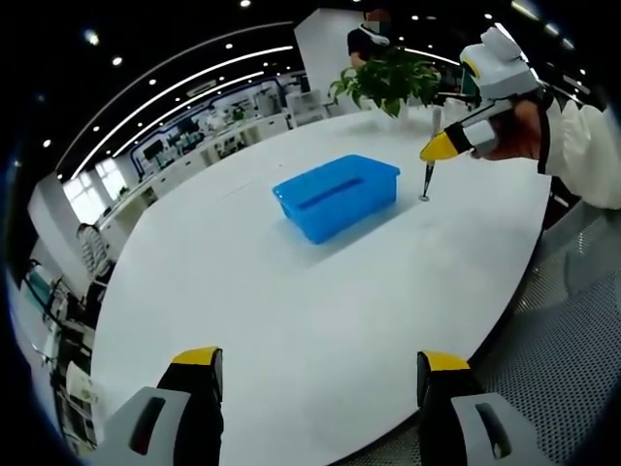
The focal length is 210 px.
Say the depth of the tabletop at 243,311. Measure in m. about 0.223 m
